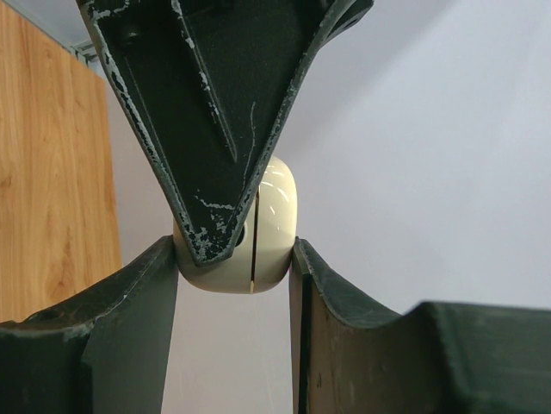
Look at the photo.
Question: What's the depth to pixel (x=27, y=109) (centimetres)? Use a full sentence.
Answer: The z-distance from the camera to pixel (x=27, y=109) is 51.8 cm.

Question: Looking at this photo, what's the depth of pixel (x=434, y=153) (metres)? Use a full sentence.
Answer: Pixel (x=434, y=153) lies at roughly 0.589 m from the camera.

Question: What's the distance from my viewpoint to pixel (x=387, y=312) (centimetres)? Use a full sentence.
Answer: The distance from the camera to pixel (x=387, y=312) is 7.8 cm.

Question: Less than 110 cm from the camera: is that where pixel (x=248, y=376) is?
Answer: yes

